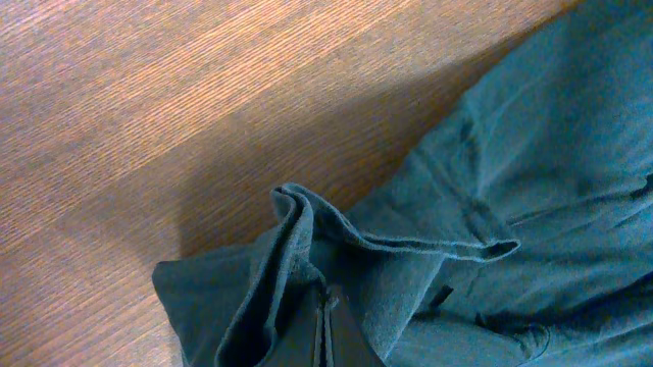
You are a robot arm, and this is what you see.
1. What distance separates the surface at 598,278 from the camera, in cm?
about 27.2 cm
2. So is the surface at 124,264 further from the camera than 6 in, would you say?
yes
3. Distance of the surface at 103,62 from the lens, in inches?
about 9.3 in
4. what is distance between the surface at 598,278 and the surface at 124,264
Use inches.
about 14.7 in
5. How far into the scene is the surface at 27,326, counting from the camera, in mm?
about 231 mm
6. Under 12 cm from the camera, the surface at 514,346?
no
